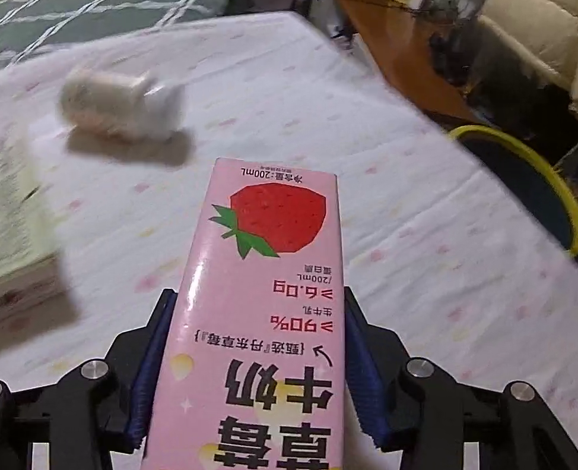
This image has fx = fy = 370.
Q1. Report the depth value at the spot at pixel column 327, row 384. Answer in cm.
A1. 8.7 centimetres.

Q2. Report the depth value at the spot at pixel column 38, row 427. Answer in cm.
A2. 6.0 centimetres.

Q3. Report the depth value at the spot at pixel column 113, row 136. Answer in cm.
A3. 22.6 centimetres.

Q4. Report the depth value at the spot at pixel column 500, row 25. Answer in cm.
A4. 54.4 centimetres.

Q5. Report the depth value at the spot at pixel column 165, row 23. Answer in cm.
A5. 75.0 centimetres.

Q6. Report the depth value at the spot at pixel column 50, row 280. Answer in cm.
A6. 14.3 centimetres.

